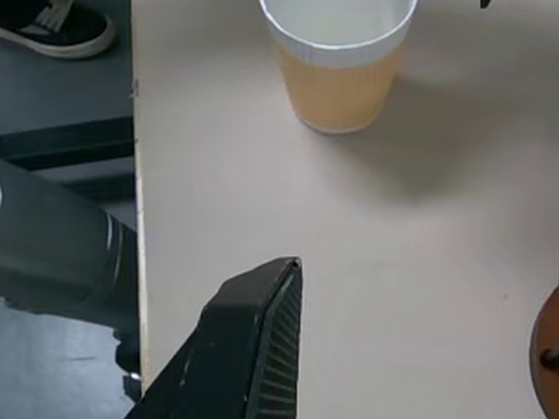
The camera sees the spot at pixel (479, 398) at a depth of 0.321 meters.
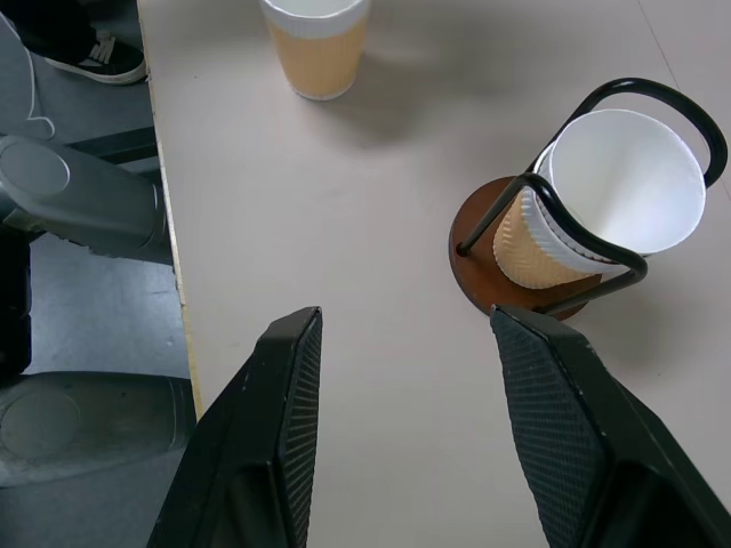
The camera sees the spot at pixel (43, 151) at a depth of 0.436 meters.
